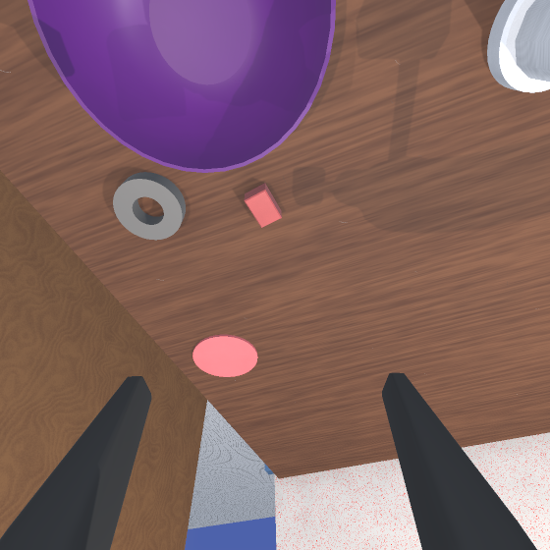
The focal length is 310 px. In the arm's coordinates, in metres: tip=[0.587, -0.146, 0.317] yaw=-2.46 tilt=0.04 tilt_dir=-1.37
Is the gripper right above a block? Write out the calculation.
Block: pixel (262, 205)
Going straight down, the gripper lands at: (264, 159)
Error right in the image ≈ -0.003 m
Error up in the image ≈ -0.042 m
Image right, in the arm's axes = (cos(yaw), sin(yaw)) = (cos(-2.46), sin(-2.46)) = (-0.777, -0.630)
Image up, in the arm's axes = (-sin(yaw), cos(yaw)) = (0.630, -0.777)
Move = error right × image right + error up × image up = -0.003 × (-0.777, -0.630) + (-0.042) × (0.630, -0.777) = (-0.024, 0.035) m
Goal = tip + move = (0.587, -0.146) + (-0.024, 0.035) = (0.563, -0.111) m
Distance to move = √((-0.024)² + 0.035²) = 0.042 m
Lined up (within 0.02 m)? 0.042 ≥ 0.02, so no
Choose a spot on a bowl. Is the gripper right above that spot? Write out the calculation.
Bowl: pixel (192, 72)
Going straight down, the gripper lands at: (264, 159)
Error right in the image ≈ -0.060 m
Error up in the image ≈ 0.076 m
Image right, in the arm's axes = (cos(yaw), sin(yaw)) = (cos(-2.46), sin(-2.46)) = (-0.777, -0.630)
Image up, in the arm's axes = (-sin(yaw), cos(yaw)) = (0.630, -0.777)
Move = error right × image right + error up × image up = -0.060 × (-0.777, -0.630) + 0.076 × (0.630, -0.777) = (0.095, -0.021) m
Goal = tip + move = (0.587, -0.146) + (0.095, -0.021) = (0.682, -0.167) m
Distance to move = √(0.095² + (-0.021)²) = 0.097 m
Lined up (within 0.02 m)? 0.097 ≥ 0.02, so no
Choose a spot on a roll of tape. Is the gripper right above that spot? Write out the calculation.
Roll of tape: pixel (141, 219)
Going straight down, the gripper lands at: (264, 159)
Error right in the image ≈ -0.135 m
Error up in the image ≈ -0.058 m
Image right, in the arm's axes = (cos(yaw), sin(yaw)) = (cos(-2.46), sin(-2.46)) = (-0.777, -0.630)
Image up, in the arm's axes = (-sin(yaw), cos(yaw)) = (0.630, -0.777)
Move = error right × image right + error up × image up = -0.135 × (-0.777, -0.630) + (-0.058) × (0.630, -0.777) = (0.068, 0.130) m
Goal = tip + move = (0.587, -0.146) + (0.068, 0.130) = (0.655, -0.016) m
Distance to move = √(0.068² + 0.130²) = 0.147 m
Lined up (within 0.02 m)? 0.147 ≥ 0.02, so no
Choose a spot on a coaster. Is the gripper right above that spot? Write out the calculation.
Coaster: pixel (225, 356)
Going straight down, the gripper lands at: (264, 159)
Error right in the image ≈ -0.071 m
Error up in the image ≈ -0.308 m
Image right, in the arm's axes = (cos(yaw), sin(yaw)) = (cos(-2.46), sin(-2.46)) = (-0.777, -0.630)
Image up, in the arm's axes = (-sin(yaw), cos(yaw)) = (0.630, -0.777)
Move = error right × image right + error up × image up = -0.071 × (-0.777, -0.630) + (-0.308) × (0.630, -0.777) = (-0.139, 0.284) m
Goal = tip + move = (0.587, -0.146) + (-0.139, 0.284) = (0.448, 0.138) m
Distance to move = √((-0.139)² + 0.284²) = 0.316 m
Lined up (within 0.02 m)? 0.316 ≥ 0.02, so no
